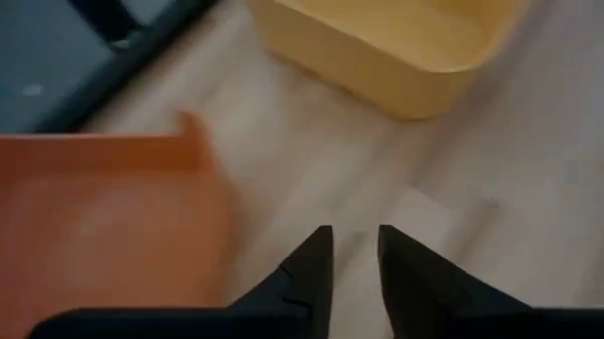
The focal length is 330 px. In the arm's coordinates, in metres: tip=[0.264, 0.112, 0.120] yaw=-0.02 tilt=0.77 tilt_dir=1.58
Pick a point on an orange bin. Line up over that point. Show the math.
Orange bin: at (116, 201)
Where the gripper would land: (343, 286)
Error right in the picture ≈ -0.179 m
Error up in the picture ≈ 0.065 m
Picture right, in the arm's axes = (cos(yaw), sin(yaw)) = (cos(-0.02), sin(-0.02)) = (1.000, -0.020)
Picture up, in the arm's axes = (-sin(yaw), cos(yaw)) = (0.020, 1.000)
Move = error right * picture right + error up * picture up = -0.179 * (1.000, -0.020) + 0.065 * (0.020, 1.000) = (-0.178, 0.069) m
Goal = tip + move = (0.264, 0.112) + (-0.178, 0.069) = (0.086, 0.181) m
Length of the move = sqrt((-0.178)^2 + 0.069^2) = 0.191 m
Lined up before moving (within 0.02 m)? 0.191 >= 0.02, so no
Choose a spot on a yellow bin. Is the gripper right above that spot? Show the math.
Yellow bin: at (368, 58)
Where the gripper would land: (343, 286)
Error right in the picture ≈ 0.017 m
Error up in the picture ≈ 0.134 m
Picture right, in the arm's axes = (cos(yaw), sin(yaw)) = (cos(-0.02), sin(-0.02)) = (1.000, -0.020)
Picture up, in the arm's axes = (-sin(yaw), cos(yaw)) = (0.020, 1.000)
Move = error right * picture right + error up * picture up = 0.017 * (1.000, -0.020) + 0.134 * (0.020, 1.000) = (0.020, 0.134) m
Goal = tip + move = (0.264, 0.112) + (0.020, 0.134) = (0.284, 0.246) m
Length of the move = sqrt(0.020^2 + 0.134^2) = 0.135 m
Lined up (within 0.02 m)? 0.135 >= 0.02, so no
